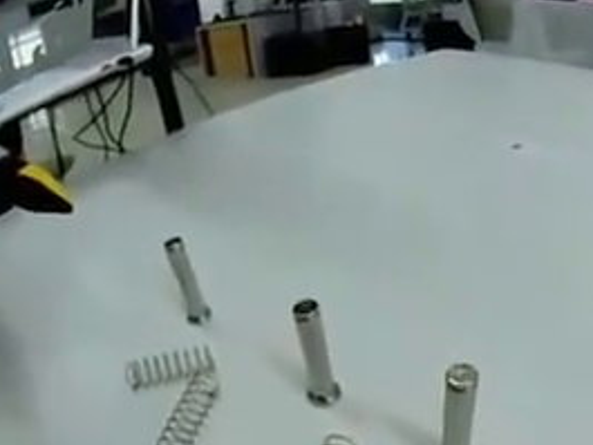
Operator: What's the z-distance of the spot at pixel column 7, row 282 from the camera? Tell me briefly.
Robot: Estimated at 40 centimetres.
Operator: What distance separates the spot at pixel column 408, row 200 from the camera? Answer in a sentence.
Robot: I'd say 40 centimetres.
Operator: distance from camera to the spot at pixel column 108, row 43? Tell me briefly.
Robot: 68 centimetres or so.
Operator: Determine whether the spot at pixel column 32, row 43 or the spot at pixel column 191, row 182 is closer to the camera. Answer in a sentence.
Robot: The spot at pixel column 191, row 182 is nearer.
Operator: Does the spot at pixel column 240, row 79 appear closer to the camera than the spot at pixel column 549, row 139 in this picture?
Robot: No
